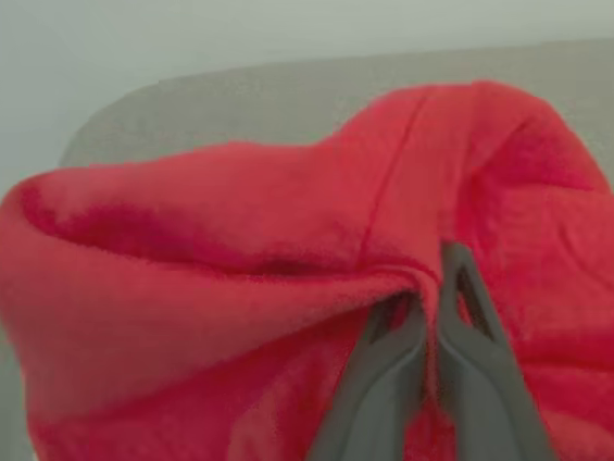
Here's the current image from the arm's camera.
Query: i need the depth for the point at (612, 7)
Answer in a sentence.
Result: From where the picture was taken, the point at (612, 7) is about 49.7 cm away.
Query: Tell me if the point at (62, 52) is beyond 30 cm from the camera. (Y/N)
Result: Y
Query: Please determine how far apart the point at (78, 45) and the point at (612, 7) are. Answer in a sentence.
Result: The real-world distance between the point at (78, 45) and the point at (612, 7) is approximately 48.3 cm.
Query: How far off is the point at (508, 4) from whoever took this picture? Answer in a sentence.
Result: In camera coordinates, the point at (508, 4) has a depth of 49.0 cm.
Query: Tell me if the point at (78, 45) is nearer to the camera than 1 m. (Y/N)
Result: Y
